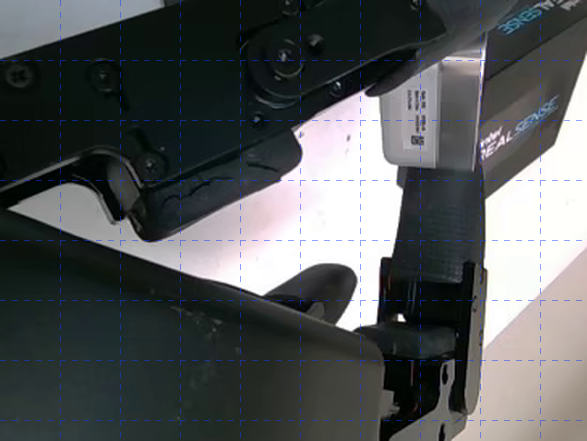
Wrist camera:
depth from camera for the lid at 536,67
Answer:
That's 0.272 m.
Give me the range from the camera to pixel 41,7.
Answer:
Roughly 0.156 m from the viewpoint.
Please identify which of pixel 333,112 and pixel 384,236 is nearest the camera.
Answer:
Looks like pixel 333,112.
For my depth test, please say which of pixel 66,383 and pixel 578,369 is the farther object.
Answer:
Pixel 578,369, by depth.
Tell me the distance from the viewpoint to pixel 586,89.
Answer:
It's 0.449 m away.
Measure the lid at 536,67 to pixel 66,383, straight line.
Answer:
roughly 0.261 m
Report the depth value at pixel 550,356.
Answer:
I'd estimate 0.776 m.
